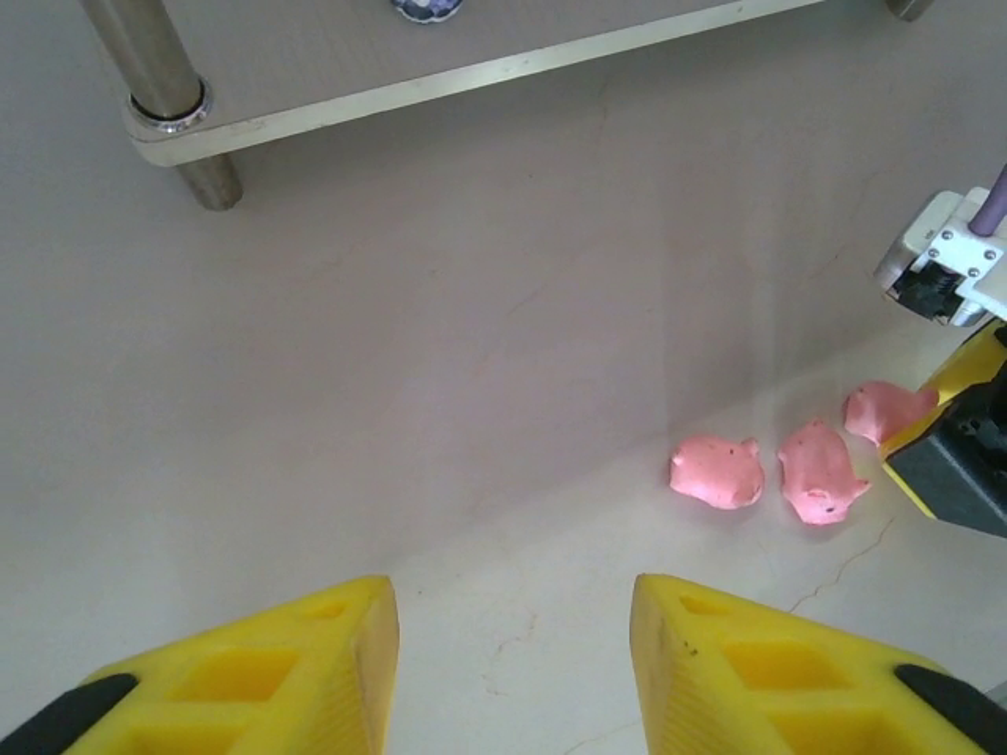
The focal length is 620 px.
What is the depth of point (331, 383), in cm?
28.6
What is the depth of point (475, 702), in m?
0.255
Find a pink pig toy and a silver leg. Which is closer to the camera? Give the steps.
Pink pig toy: pixel (715, 471), depth ≈ 27.6 cm
Silver leg: pixel (137, 32), depth ≈ 20.4 cm
Compare the depths: 20.4 < 27.6
Answer: silver leg
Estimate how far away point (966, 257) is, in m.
0.211
